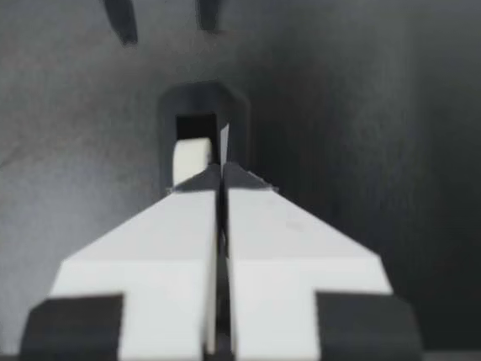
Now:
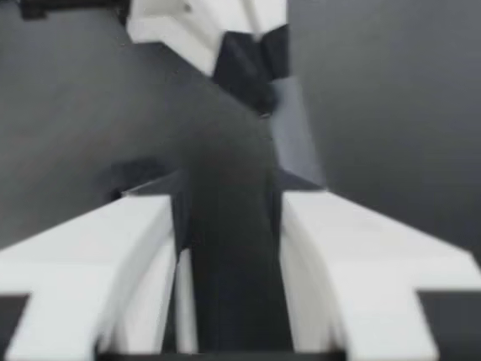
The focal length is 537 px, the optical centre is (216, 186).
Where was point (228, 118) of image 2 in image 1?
[297, 39]
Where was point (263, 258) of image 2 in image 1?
[327, 199]
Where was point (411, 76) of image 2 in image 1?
out of view
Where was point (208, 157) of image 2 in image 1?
[274, 84]
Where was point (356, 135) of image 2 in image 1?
[442, 64]
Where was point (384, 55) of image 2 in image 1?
out of view
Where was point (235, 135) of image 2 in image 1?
[305, 59]
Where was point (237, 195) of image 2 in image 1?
[303, 128]
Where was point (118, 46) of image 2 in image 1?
out of view
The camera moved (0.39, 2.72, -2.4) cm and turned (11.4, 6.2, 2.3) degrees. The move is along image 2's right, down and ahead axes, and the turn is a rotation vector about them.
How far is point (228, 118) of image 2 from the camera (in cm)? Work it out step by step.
In image 1: (297, 39)
Lens distortion: small
With the camera's turn undone = (297, 39) rotated by (-11.4, -6.2, -2.3) degrees = (233, 148)
Shift in y = 148 - 118 = 30 px
Pixels from centre = 148 - 186 = -38 px
Depth = (focal length * move down - pixels from centre * move ahead) / shift = (537 * 2.72 - (-38) * (-2.4)) / 30 = (1460.64 - 91.2) / 30 = 1369.44 / 30 = 45.6 cm
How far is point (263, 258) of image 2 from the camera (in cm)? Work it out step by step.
In image 1: (327, 199)
Lens distortion: small
With the camera's turn undone = (327, 199) rotated by (-11.4, -6.2, -2.3) degrees = (272, 303)
Shift in y = 303 - 258 = 45 px
Pixels from centre = 303 - 186 = 117 px
Depth = (focal length * move down - pixels from centre * move ahead) / shift = (537 * 2.72 - 117 * (-2.4)) / 45 = (1460.64 - (-280.8)) / 45 = 1741.44 / 45 = 38.7 cm
